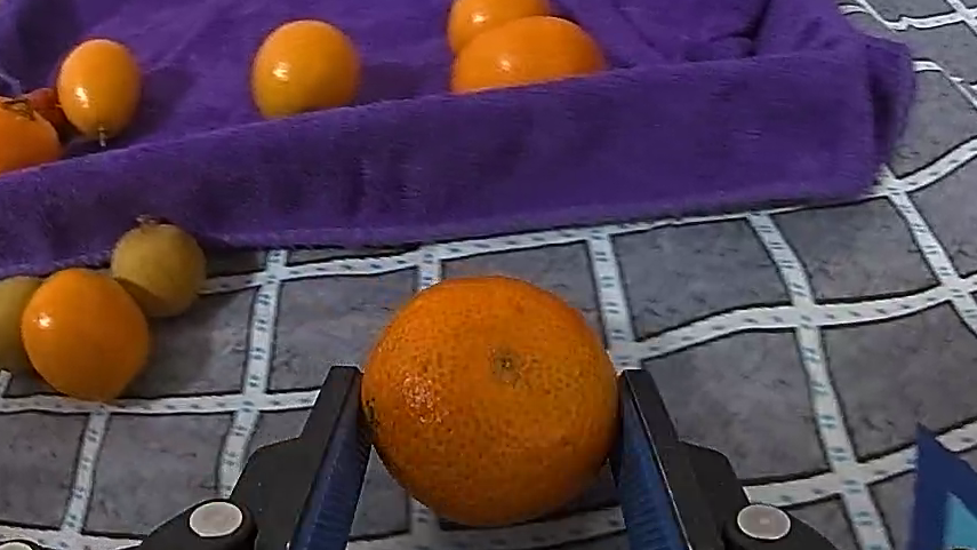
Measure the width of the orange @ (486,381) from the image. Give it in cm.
Approximately 4.0 centimetres.
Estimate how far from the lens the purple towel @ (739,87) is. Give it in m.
Approximately 0.155 metres.
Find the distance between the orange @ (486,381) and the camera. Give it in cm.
Approximately 10.0 centimetres.
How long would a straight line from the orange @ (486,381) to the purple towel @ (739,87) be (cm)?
Approximately 9.6 centimetres.
